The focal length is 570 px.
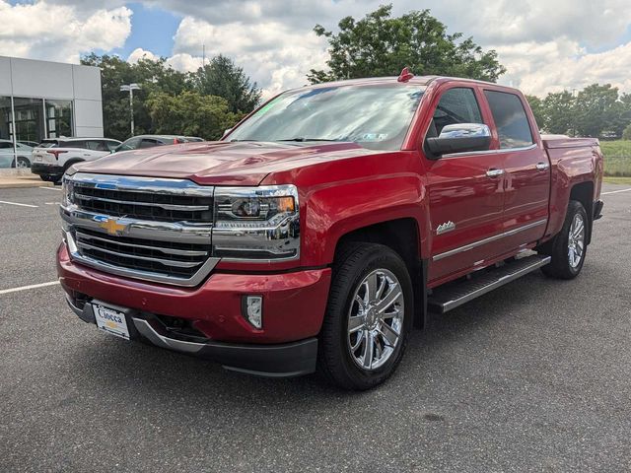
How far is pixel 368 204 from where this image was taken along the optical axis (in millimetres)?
3209

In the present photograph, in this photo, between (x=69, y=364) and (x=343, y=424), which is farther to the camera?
(x=69, y=364)

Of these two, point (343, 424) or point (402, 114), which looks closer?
point (343, 424)

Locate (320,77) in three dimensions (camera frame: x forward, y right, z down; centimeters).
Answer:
(3222, 31, -898)

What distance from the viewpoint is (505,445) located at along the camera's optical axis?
9.28 feet

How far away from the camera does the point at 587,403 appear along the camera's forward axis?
130 inches

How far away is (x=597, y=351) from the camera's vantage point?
163 inches

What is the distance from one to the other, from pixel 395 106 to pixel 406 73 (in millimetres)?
538

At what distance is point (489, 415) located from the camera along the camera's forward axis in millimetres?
3139

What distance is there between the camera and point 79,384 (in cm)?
343

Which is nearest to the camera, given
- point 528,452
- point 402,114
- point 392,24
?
point 528,452

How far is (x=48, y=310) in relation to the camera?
4.80 metres

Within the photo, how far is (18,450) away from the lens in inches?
107

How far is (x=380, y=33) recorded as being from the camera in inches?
1200

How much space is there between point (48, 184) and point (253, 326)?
18551 mm

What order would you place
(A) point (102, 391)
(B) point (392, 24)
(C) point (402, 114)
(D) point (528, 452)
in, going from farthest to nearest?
(B) point (392, 24) → (C) point (402, 114) → (A) point (102, 391) → (D) point (528, 452)

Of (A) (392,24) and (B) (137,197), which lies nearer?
(B) (137,197)

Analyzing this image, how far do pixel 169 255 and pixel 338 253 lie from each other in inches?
36.7

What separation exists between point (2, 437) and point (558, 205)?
16.5 ft

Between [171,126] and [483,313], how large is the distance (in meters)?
37.3

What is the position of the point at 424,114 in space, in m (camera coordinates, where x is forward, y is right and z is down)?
(3.97, 0.76, -0.85)

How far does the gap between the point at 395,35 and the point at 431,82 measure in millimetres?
27956

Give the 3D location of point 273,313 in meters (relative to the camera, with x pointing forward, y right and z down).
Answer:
(2.80, -0.21, 0.38)
